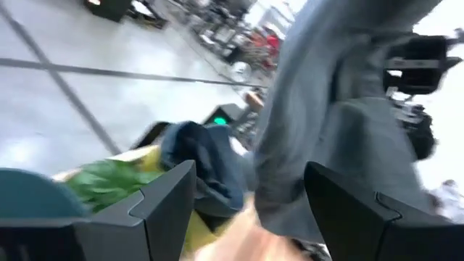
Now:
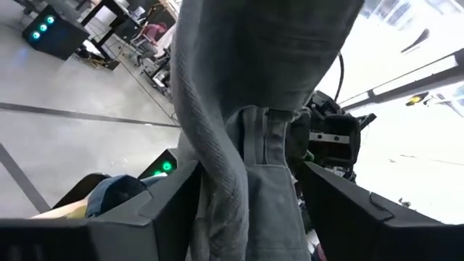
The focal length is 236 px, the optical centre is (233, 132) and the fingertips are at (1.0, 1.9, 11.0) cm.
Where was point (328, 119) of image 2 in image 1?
[413, 43]
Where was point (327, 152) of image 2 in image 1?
[407, 80]
